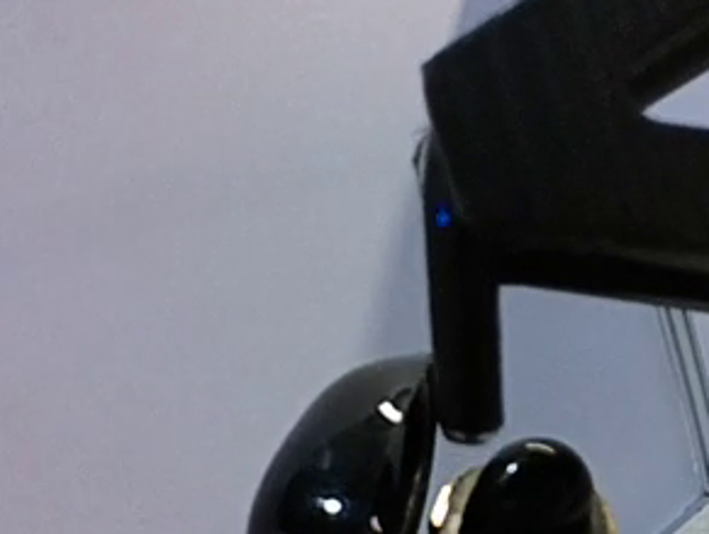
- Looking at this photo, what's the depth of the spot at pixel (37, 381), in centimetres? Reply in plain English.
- The camera sees the spot at pixel (37, 381) at a depth of 58.4 cm.
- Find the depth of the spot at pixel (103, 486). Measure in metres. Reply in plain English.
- The distance between the lens and the spot at pixel (103, 486) is 0.594 m.
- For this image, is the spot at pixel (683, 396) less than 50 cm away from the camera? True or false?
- false
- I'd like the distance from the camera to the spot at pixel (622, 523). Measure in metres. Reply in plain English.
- The spot at pixel (622, 523) sits 0.883 m from the camera.
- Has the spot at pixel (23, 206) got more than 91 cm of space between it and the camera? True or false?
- false
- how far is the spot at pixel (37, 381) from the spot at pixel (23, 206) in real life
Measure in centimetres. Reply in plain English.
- Going straight from the spot at pixel (23, 206) to the spot at pixel (37, 381) covers 13.0 cm.
